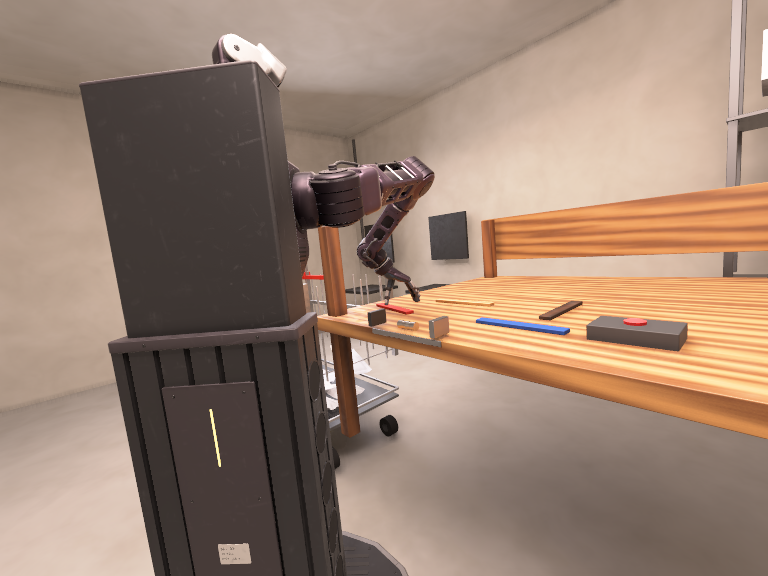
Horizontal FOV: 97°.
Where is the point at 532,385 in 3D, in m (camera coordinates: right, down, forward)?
(0.999, 0.656, 2.268)

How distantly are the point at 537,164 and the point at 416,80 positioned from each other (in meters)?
1.405

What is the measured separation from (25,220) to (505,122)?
4.102 m

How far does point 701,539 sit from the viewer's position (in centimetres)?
107.9

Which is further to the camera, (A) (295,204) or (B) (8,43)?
(B) (8,43)

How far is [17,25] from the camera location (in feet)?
6.719

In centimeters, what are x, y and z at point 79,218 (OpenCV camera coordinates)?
(-264.4, -60.3, 292.8)

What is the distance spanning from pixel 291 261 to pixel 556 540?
1.296 m

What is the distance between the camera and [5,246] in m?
2.649

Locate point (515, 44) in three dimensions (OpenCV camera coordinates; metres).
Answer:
(1.078, -1.996, 2.765)

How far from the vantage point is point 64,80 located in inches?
105.22

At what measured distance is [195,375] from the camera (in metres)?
0.457

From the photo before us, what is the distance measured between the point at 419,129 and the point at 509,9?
1520 mm

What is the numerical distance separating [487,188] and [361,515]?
289.9 centimetres

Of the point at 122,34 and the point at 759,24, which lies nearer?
the point at 759,24

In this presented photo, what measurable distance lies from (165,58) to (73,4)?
608 millimetres

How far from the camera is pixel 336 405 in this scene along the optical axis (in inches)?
67.38

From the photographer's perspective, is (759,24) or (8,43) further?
(8,43)

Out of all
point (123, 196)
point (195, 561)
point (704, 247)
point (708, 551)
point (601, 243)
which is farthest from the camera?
point (601, 243)

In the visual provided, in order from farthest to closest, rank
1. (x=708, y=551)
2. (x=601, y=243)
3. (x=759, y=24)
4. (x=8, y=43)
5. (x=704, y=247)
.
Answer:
(x=8, y=43) → (x=759, y=24) → (x=601, y=243) → (x=704, y=247) → (x=708, y=551)

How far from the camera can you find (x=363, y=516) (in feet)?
4.262

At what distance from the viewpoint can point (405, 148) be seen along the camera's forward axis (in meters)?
3.959

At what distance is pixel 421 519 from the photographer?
1.259 meters
